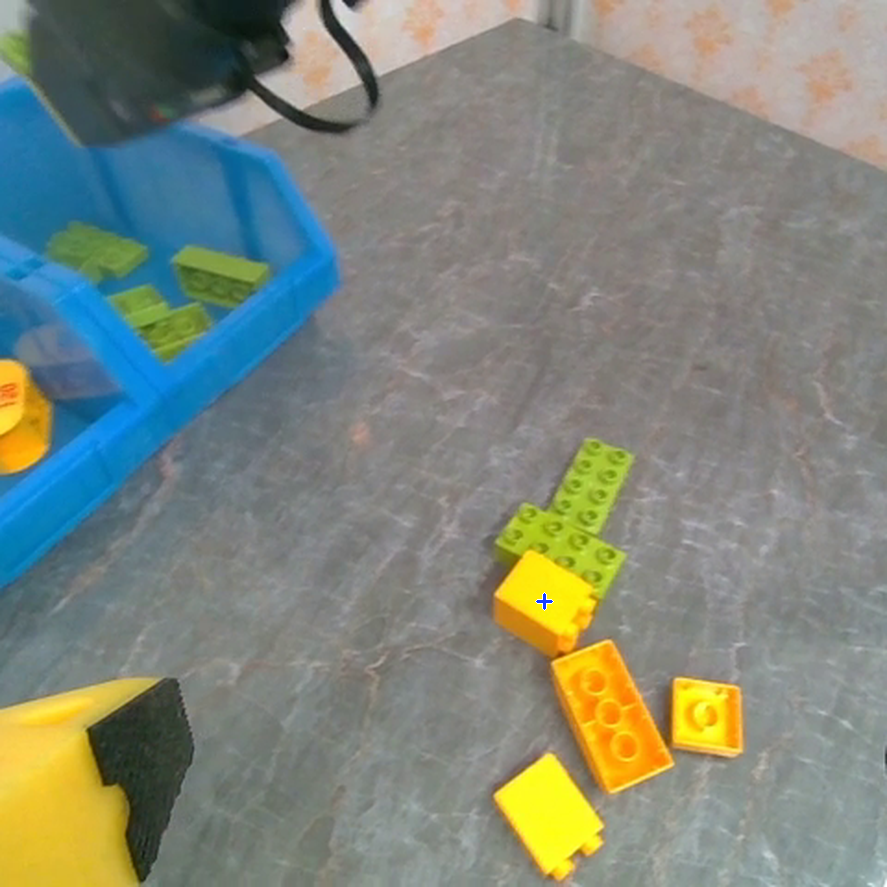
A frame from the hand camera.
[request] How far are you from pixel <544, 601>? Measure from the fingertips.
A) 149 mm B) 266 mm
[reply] B
